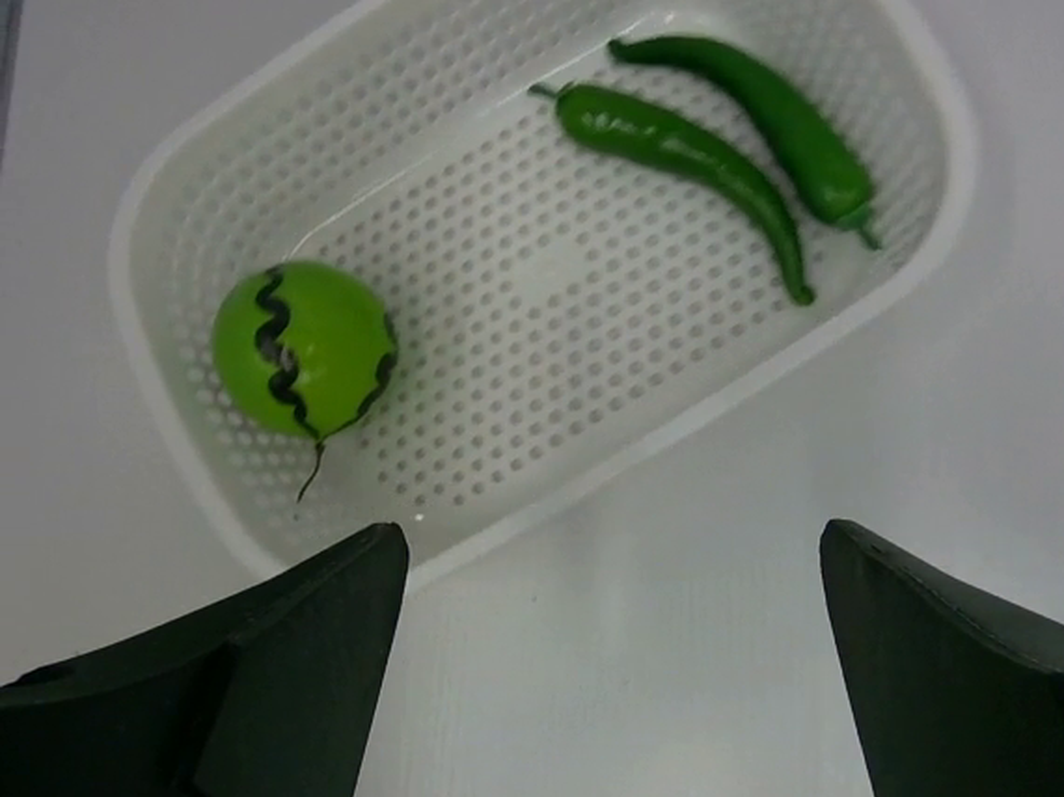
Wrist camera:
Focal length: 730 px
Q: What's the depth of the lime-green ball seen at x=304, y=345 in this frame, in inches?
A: 12.3 inches.
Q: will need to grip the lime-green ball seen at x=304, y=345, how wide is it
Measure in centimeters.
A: 7.7 centimeters.
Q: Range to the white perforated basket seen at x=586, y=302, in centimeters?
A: 37.9 centimeters.
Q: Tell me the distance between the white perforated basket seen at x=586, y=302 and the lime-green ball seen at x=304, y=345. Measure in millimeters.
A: 141 millimeters.
